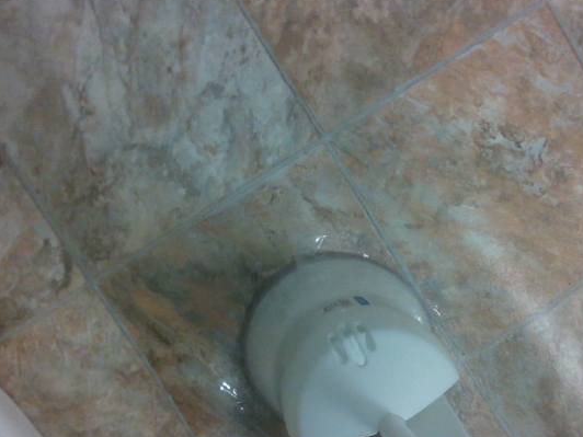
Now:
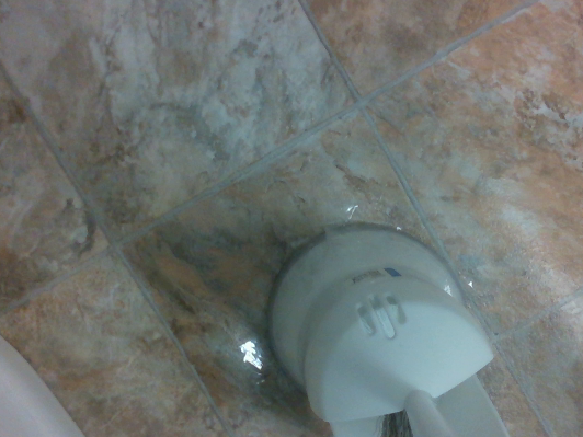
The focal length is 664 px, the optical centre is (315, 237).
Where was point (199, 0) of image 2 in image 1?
[167, 46]
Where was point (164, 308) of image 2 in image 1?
[141, 340]
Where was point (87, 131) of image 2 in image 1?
[62, 174]
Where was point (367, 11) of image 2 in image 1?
[328, 53]
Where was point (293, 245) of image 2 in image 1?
[264, 276]
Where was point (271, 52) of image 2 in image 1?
[237, 92]
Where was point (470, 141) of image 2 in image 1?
[431, 171]
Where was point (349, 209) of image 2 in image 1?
[317, 239]
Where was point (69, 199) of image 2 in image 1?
[46, 239]
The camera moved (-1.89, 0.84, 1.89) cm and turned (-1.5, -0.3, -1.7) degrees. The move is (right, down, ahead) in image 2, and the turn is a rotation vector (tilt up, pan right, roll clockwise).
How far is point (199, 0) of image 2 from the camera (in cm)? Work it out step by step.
In image 1: (167, 46)
Lens distortion: small
Corrected for the turn = (167, 46) rotated by (1.5, 0.3, 1.7) degrees = (176, 23)
Shift in x = 176 - 199 = -23 px
Pixels from centre = 176 - 315 = -139 px
Depth = (focal length × move right - pixels from centre × move ahead) / shift = (664 × (-1.89) - (-139) × 1.89) / (-23) = (-1254.96 - (-262.71)) / (-23) = -992.25 / (-23) = 43.1 cm
